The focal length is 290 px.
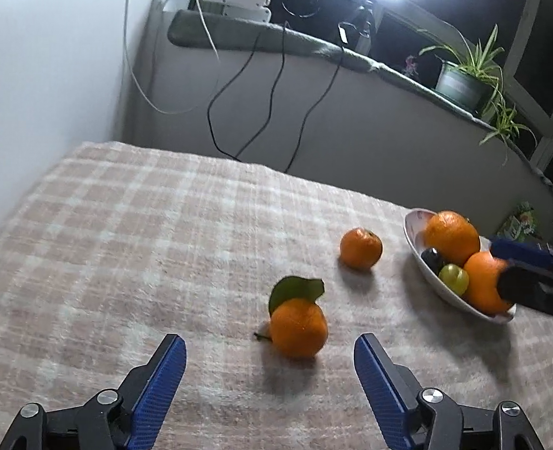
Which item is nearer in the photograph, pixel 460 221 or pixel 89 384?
pixel 89 384

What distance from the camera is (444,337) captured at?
22.0 cm

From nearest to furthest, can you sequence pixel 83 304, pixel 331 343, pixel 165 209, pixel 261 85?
pixel 83 304 → pixel 331 343 → pixel 165 209 → pixel 261 85

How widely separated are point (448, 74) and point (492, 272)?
2.224 feet

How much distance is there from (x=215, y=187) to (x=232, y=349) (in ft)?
0.604

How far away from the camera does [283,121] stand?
0.595 meters

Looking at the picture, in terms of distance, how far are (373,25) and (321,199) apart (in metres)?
0.565

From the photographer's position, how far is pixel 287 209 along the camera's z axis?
30.8 centimetres

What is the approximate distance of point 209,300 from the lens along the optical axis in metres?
0.188

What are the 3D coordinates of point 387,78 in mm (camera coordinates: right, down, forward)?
(243, -330, 555)

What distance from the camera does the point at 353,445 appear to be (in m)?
0.126

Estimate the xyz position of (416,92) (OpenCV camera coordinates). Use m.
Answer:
(0.321, -0.317, 0.574)

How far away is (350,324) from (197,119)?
0.519 m

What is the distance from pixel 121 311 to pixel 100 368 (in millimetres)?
41

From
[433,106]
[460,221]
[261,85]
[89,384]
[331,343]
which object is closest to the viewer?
[89,384]

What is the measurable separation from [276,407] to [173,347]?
0.079 m

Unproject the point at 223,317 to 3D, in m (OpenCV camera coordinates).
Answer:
(-0.035, 0.060, 0.181)

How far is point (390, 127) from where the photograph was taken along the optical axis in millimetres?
625

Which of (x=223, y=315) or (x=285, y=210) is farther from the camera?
(x=285, y=210)

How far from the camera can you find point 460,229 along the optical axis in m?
0.277

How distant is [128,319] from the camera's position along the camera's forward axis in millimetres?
155

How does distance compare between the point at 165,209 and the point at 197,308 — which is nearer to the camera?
the point at 197,308

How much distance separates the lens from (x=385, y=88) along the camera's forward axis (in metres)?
0.570
